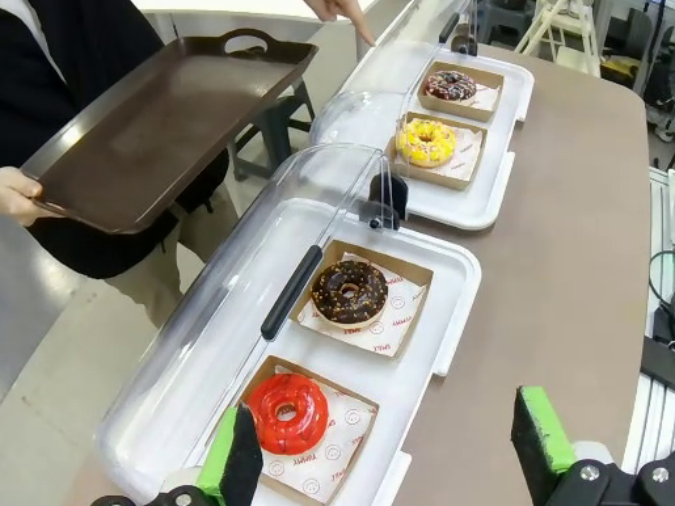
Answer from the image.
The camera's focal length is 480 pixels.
Please tell me the depth of the red donut near column 289, row 413 as seen from the camera. Roughly is fine.
~509 millimetres
Work out how far the spot at column 195, row 418 is from the camera's viewpoint. Roughly is fine.
~505 millimetres
I'd like the distance from the camera to the spot at column 209, row 357. Roughly is fine.
~554 millimetres
So which is further, the spot at column 146, row 108 or the spot at column 646, row 68?
the spot at column 646, row 68
How much distance lies between the spot at column 646, row 68 and the red donut near column 289, row 413, point to point? Roughly is fine.
~2874 millimetres
Pick the nearer of the spot at column 484, row 235 and the spot at column 119, row 143.
the spot at column 119, row 143
